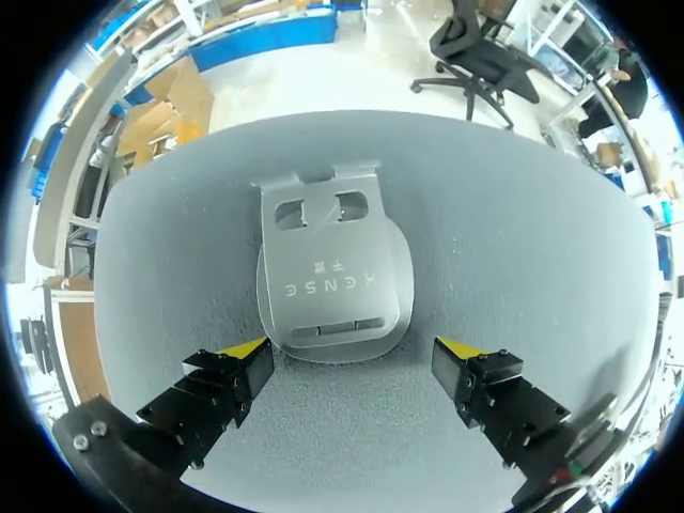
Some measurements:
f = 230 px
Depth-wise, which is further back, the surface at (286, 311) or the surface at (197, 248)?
The surface at (197, 248)
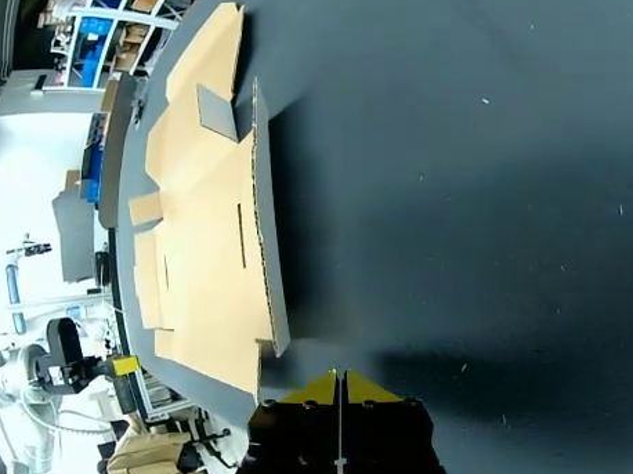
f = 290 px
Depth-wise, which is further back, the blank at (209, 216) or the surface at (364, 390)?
The blank at (209, 216)
